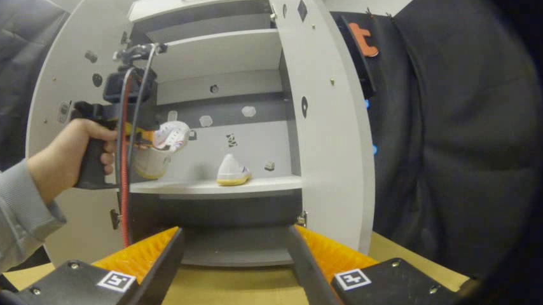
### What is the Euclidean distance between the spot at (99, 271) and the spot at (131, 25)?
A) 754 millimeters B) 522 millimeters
A

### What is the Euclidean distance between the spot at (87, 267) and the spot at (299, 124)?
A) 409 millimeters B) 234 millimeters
A

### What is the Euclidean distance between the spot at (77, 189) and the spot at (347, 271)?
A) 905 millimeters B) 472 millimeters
B

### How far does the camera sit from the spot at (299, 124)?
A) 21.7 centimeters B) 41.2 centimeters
B

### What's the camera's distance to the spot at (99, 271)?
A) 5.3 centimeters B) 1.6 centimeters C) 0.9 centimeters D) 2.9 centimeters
A

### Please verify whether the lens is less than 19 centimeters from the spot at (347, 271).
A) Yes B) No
A

